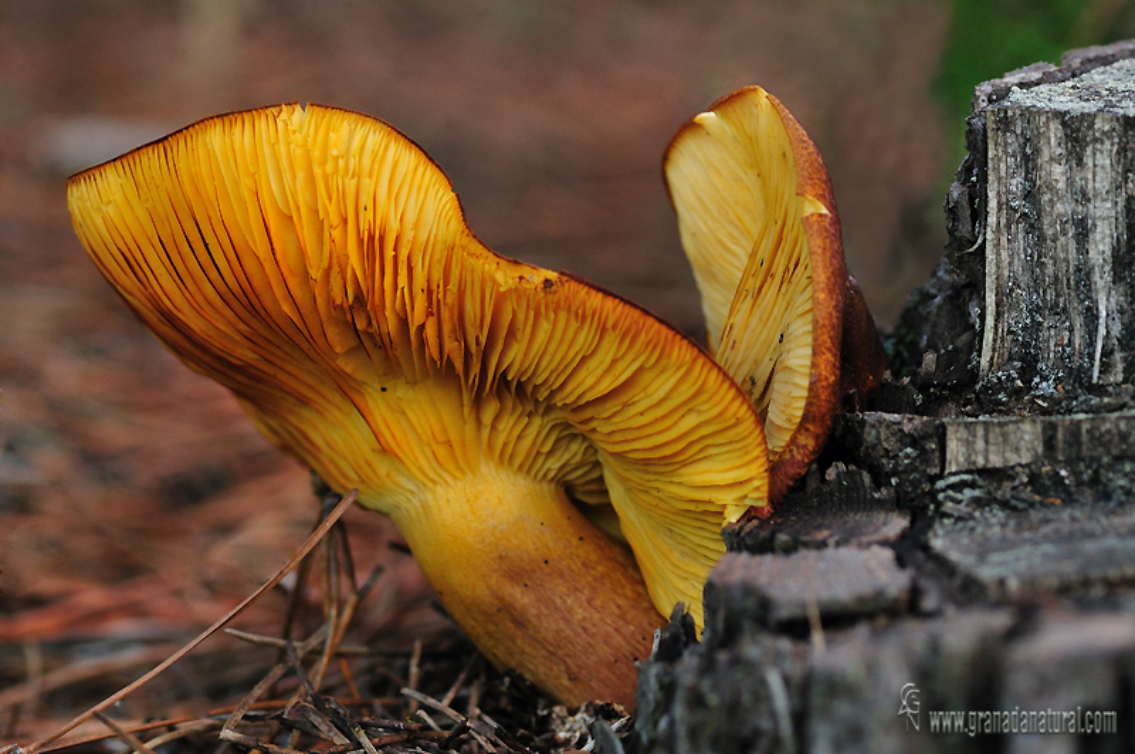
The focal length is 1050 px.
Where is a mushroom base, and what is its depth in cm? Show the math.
Pixel: (535, 585)
Edge pixels: (433, 497), (634, 673)
Span in the image = sqrt((634 - 433)**2 + (673 - 497)**2) = 267 px
True span ~ 3.8 cm
Depth = focal length * true span / span in the image = 1050 * 3.8 / 267 = 14.9 cm
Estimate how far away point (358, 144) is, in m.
0.121
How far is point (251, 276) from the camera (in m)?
0.126
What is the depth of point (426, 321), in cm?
13.0
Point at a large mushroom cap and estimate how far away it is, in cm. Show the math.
Pixel: (432, 367)
Edge pixels: (125, 156), (710, 565)
Span in the image = sqrt((710 - 125)**2 + (565 - 156)**2) = 714 px
True span ~ 8.9 cm
Depth = focal length * true span / span in the image = 1050 * 8.9 / 714 = 13.1 cm
